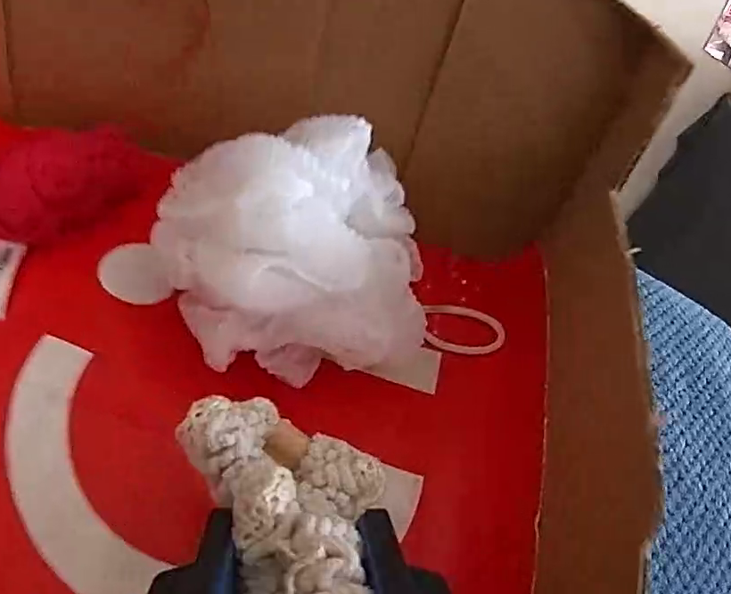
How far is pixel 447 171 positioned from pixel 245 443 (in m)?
0.154

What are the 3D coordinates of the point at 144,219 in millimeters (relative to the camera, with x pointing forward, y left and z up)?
(218, 92, 35)

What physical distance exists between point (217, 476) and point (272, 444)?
0.015 meters

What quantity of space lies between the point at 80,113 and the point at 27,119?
0.039m

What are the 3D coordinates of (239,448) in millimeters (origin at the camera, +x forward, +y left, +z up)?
(118, 28, -34)

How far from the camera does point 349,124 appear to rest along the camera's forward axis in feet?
0.571

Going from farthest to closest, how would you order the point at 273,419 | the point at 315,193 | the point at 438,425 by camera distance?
the point at 438,425, the point at 315,193, the point at 273,419

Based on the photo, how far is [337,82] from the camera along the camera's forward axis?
0.213 meters

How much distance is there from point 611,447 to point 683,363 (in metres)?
0.183

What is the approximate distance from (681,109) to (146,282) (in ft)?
4.174

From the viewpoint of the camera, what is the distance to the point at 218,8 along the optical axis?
0.645 feet

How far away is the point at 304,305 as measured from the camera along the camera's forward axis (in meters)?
0.151

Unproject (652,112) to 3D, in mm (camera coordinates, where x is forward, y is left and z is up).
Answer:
(164, -100, 67)

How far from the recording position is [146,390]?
0.165 metres

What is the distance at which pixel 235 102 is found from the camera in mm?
227

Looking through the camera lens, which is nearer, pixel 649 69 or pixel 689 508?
pixel 649 69

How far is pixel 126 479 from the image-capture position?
14.2cm

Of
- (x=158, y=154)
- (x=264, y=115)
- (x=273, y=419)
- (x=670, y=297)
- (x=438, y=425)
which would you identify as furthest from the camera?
(x=670, y=297)

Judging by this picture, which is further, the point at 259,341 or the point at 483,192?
the point at 483,192

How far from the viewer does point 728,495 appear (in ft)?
0.688

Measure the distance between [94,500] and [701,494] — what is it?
0.246 meters

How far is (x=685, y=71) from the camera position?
145 mm

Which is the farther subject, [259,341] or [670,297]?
[670,297]
